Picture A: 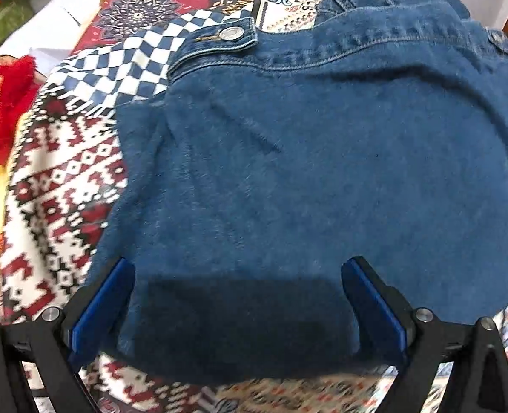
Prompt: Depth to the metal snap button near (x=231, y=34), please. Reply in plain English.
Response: The metal snap button near (x=231, y=34) has a depth from the camera of 5.8 inches.

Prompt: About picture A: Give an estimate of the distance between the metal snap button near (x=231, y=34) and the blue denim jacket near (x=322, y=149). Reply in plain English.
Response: The blue denim jacket near (x=322, y=149) lies at a distance from the metal snap button near (x=231, y=34) of about 3.9 inches.

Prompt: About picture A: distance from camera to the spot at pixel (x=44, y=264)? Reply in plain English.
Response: From the lens, the spot at pixel (x=44, y=264) is about 4.9 inches away.

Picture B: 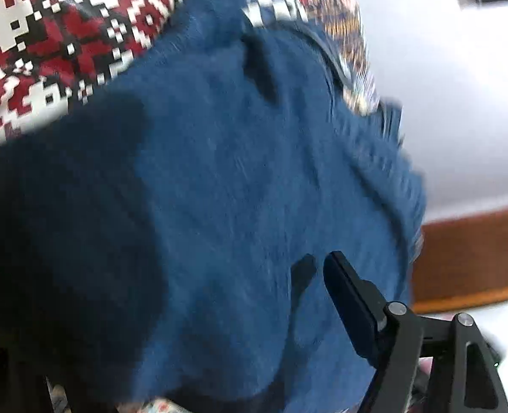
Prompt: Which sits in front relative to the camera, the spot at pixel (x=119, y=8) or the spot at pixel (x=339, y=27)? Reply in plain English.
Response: Of the spot at pixel (x=119, y=8) and the spot at pixel (x=339, y=27), the shallower in depth is the spot at pixel (x=119, y=8).

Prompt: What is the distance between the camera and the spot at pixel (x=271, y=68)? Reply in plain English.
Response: The spot at pixel (x=271, y=68) appears at a camera distance of 4.3 inches.

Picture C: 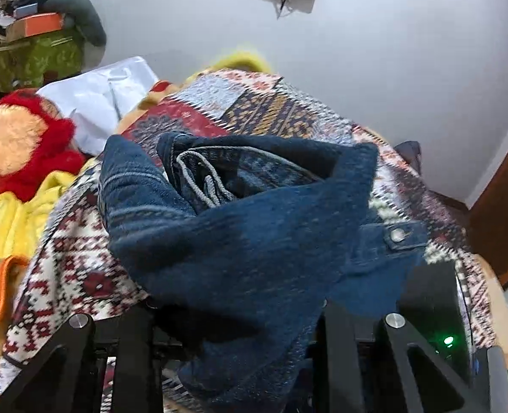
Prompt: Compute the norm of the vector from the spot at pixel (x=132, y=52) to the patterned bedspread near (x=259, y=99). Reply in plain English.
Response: The distance separating the spot at pixel (x=132, y=52) and the patterned bedspread near (x=259, y=99) is roughly 45.1 inches.

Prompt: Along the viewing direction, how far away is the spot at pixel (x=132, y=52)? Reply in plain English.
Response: The spot at pixel (x=132, y=52) sits 47.5 inches from the camera.

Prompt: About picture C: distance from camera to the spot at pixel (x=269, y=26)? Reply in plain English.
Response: From where the picture was taken, the spot at pixel (x=269, y=26) is about 44.2 inches away.

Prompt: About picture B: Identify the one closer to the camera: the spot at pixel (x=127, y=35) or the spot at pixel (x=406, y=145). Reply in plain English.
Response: The spot at pixel (x=127, y=35) and the spot at pixel (x=406, y=145) differ in depth, and the closer of them is the spot at pixel (x=127, y=35).

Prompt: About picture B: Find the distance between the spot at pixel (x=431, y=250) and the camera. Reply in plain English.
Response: The estimated depth of the spot at pixel (x=431, y=250) from the camera is 72.9 inches.

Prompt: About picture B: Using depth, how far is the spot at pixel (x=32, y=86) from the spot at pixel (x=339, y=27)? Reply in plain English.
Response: The actual distance between the spot at pixel (x=32, y=86) and the spot at pixel (x=339, y=27) is close to 18.1 inches.

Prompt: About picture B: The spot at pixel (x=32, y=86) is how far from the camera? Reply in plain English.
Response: Relative to the camera, the spot at pixel (x=32, y=86) sits at a depth of 2.6 inches.

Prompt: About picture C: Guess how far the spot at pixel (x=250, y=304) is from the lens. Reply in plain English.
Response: The spot at pixel (x=250, y=304) has a depth from the camera of 2.7 inches.

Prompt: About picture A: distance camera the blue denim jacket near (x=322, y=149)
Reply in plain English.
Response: The blue denim jacket near (x=322, y=149) is at a depth of 5.6 inches.

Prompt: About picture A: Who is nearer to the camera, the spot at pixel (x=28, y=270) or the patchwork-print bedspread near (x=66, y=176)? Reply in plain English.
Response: In the comparison between the spot at pixel (x=28, y=270) and the patchwork-print bedspread near (x=66, y=176), the closer to the camera is the spot at pixel (x=28, y=270).

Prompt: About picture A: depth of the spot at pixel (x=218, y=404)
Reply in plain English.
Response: The scene depth at the spot at pixel (x=218, y=404) is 5.1 inches.

